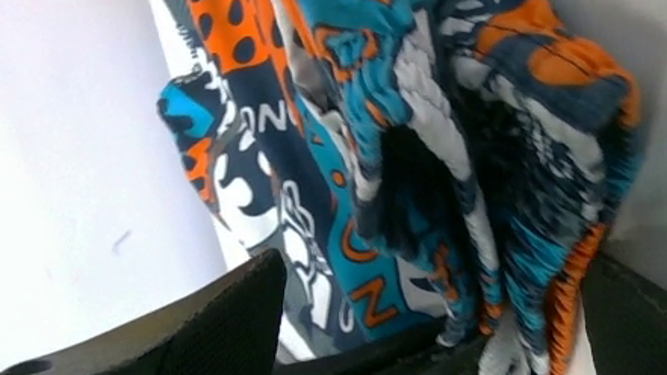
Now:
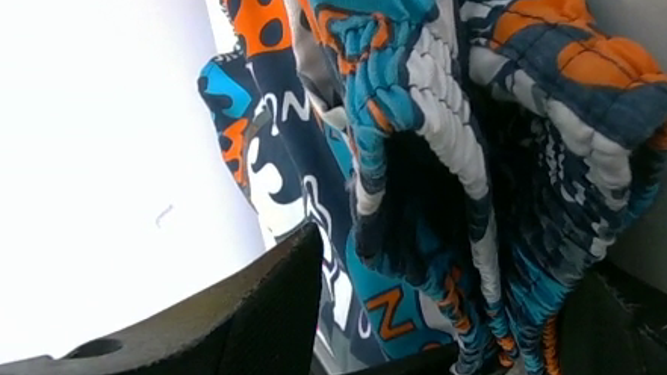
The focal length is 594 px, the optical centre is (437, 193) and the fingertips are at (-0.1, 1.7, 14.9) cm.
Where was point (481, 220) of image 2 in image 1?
[469, 198]
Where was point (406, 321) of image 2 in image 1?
[389, 307]
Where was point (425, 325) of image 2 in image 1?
[408, 309]
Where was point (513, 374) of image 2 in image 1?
[494, 341]
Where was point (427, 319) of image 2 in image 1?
[410, 303]
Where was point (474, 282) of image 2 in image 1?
[464, 256]
